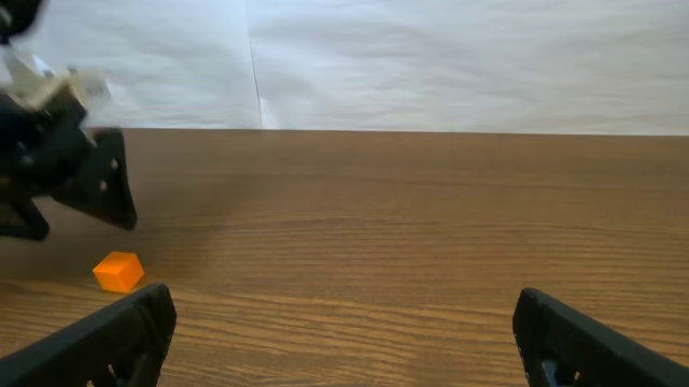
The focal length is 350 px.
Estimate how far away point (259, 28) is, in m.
0.55
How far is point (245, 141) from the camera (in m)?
0.60
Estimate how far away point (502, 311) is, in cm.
29.6
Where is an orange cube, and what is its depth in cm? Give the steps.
Position in the image: (118, 272)
Edge pixels: (102, 287), (136, 257)
Span in the image = √((136 - 102)² + (287 - 257)²) = 45 px
Real span ≈ 4.1 cm
Distance from the camera = focal length · real span / span in the image = 350 · 4.1 / 45 = 31.9 cm
